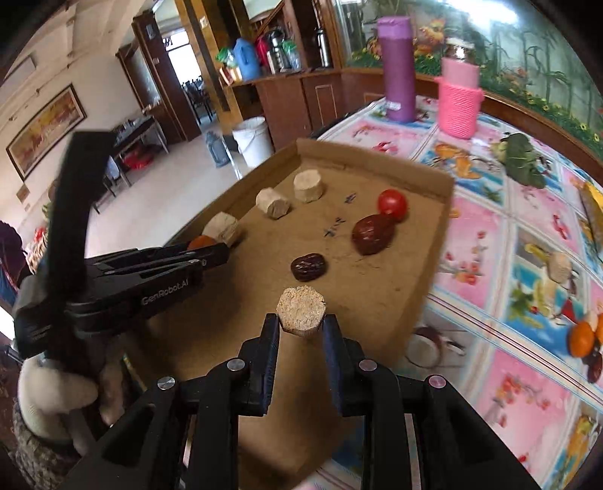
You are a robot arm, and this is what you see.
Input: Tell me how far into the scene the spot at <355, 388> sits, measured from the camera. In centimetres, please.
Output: Roughly 6.8 centimetres.
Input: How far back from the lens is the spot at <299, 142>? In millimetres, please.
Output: Looks like 276 millimetres.
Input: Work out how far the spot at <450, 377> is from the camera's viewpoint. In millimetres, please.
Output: That's 118 millimetres.
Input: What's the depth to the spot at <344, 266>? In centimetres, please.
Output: Close to 18.7 centimetres.
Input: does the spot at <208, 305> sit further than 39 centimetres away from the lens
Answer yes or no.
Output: No.
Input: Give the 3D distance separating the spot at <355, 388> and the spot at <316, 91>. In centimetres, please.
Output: Just about 151.1 centimetres.
